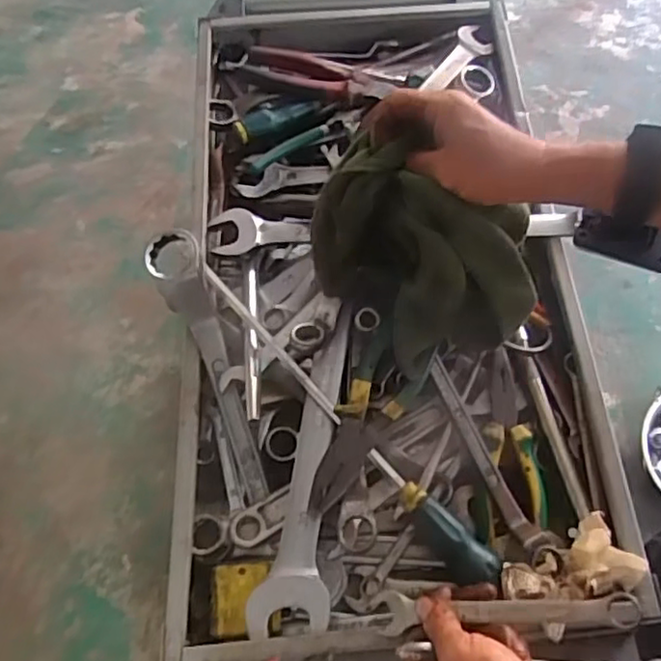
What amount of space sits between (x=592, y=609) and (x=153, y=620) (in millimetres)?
1011

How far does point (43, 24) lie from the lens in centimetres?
191.1

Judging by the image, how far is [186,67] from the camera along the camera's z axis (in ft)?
5.499

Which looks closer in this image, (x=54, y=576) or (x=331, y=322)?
(x=331, y=322)

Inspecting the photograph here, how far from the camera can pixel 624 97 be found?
5.154 ft

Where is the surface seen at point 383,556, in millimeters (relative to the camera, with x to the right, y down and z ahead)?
(43, 179, 514)

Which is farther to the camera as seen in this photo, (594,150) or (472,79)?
(472,79)

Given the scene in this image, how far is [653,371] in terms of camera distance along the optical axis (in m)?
1.308

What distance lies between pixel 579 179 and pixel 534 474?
0.235 m

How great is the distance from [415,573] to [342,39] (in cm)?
57.8

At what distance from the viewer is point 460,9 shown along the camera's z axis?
2.351ft

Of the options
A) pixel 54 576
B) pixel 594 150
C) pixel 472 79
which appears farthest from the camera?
pixel 54 576

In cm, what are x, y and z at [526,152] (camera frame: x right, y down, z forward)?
(13.1, -11.9, 41.6)

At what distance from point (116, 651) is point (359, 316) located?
96.6 cm

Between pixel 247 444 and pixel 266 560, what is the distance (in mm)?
94

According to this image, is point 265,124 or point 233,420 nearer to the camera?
point 233,420

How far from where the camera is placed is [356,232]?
0.481 metres

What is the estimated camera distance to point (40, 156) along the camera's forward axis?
65.51 inches

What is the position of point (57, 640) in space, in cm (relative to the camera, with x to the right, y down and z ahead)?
(-47.4, 54.2, 119.8)

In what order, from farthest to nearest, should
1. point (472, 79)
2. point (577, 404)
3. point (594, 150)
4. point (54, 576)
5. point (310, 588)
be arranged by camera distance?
1. point (54, 576)
2. point (472, 79)
3. point (577, 404)
4. point (310, 588)
5. point (594, 150)

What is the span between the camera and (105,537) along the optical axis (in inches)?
50.77

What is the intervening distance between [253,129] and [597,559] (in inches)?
20.18

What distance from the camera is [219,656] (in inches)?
18.16
